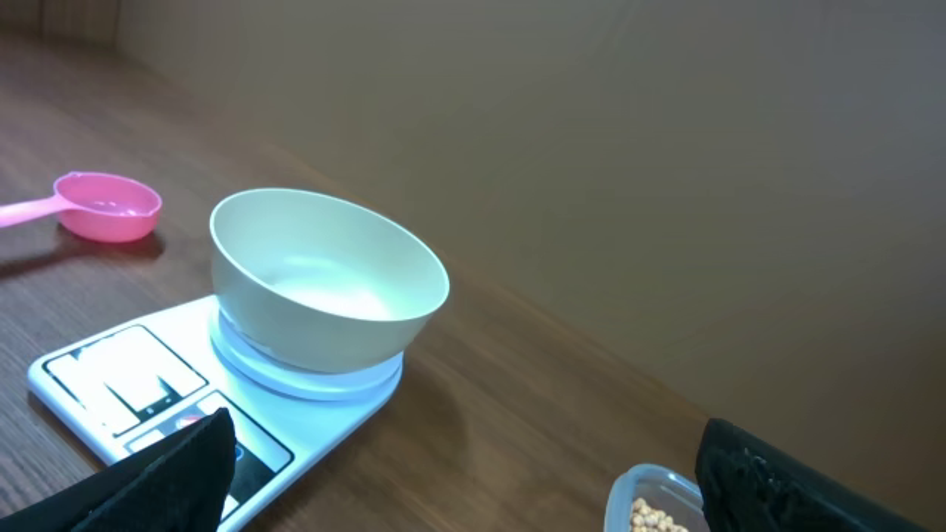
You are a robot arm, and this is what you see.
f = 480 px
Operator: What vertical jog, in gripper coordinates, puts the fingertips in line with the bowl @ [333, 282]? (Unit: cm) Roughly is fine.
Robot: Down by 11 centimeters
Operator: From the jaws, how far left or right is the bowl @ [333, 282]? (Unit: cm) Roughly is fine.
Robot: Left by 11 centimeters
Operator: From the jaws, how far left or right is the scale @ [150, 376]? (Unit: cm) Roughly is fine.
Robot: Left by 19 centimeters
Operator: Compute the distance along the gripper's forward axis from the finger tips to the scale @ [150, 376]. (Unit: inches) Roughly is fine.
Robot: About 6 inches
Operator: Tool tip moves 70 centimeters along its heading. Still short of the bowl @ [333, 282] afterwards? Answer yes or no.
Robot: No
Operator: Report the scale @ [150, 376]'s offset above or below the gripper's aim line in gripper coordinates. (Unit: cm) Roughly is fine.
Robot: Down by 10 centimeters
